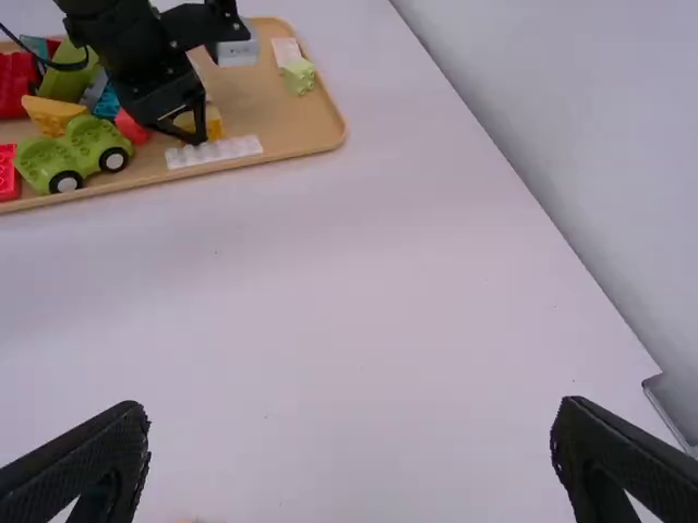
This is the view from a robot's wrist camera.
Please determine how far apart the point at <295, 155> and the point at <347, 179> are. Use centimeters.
6.3 centimetres
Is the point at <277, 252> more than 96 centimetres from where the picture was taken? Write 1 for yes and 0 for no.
0
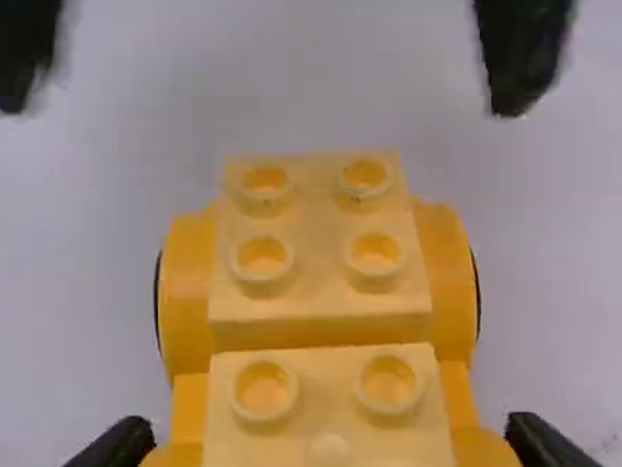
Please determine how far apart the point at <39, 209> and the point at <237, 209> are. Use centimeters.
8.9 centimetres
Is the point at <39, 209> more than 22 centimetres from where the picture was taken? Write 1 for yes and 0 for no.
0
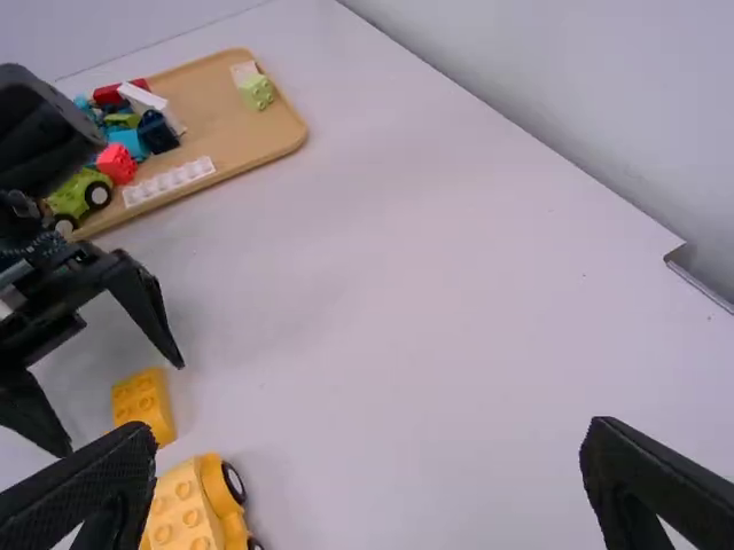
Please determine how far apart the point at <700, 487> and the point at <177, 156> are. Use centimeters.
54.0 centimetres
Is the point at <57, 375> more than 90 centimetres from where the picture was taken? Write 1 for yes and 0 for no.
0
